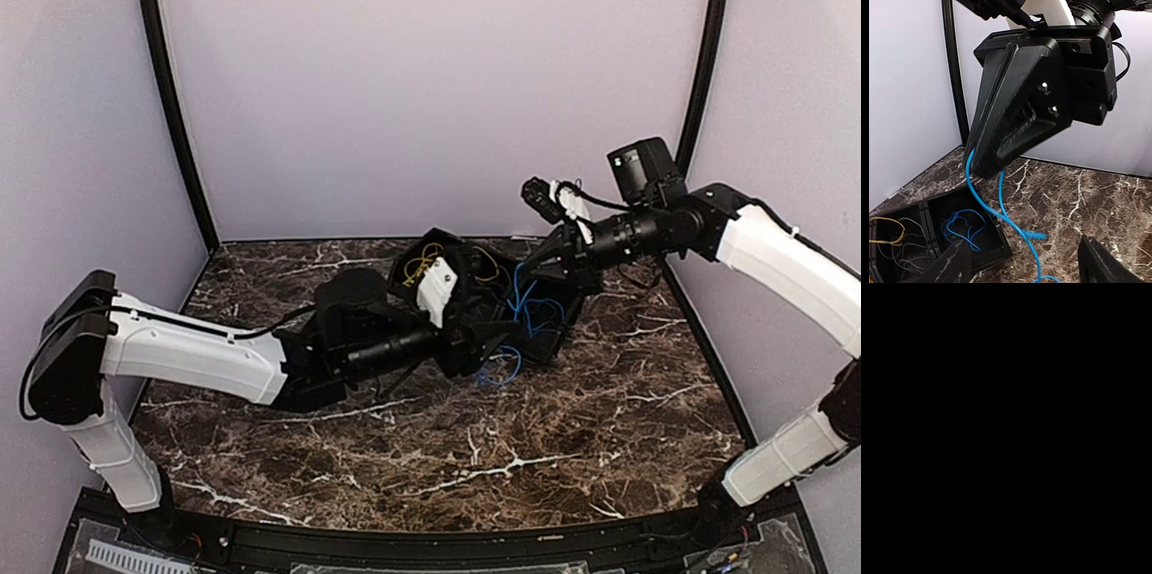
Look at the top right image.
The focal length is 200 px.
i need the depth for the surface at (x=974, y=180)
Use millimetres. 576 millimetres
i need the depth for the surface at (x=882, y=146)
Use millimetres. 521 millimetres
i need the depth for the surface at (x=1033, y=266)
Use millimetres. 318 millimetres
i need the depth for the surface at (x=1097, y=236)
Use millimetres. 352 millimetres
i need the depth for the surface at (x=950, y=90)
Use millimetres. 743 millimetres
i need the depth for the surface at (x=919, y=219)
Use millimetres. 392 millimetres
